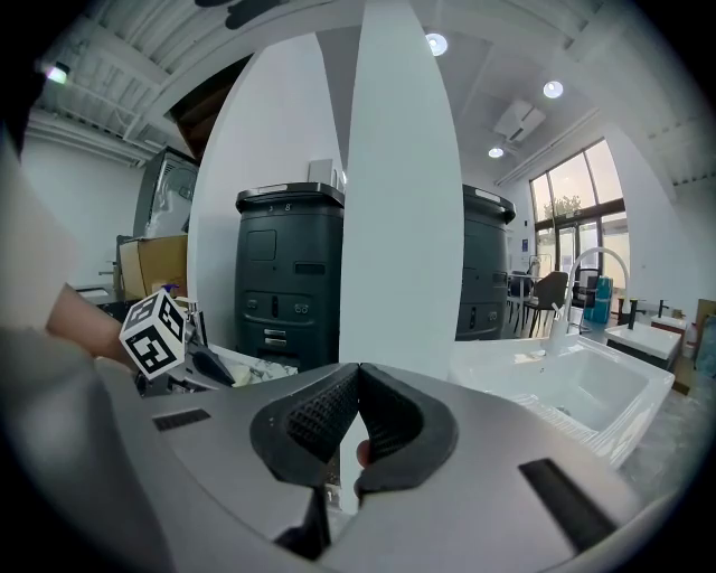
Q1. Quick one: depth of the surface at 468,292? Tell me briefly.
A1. Approximately 0.583 m.

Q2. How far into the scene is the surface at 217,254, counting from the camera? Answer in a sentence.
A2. I'd say 0.723 m.

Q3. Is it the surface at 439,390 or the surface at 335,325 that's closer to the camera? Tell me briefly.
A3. The surface at 439,390.

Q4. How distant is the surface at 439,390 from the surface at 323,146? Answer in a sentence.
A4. That's roughly 2.835 m.

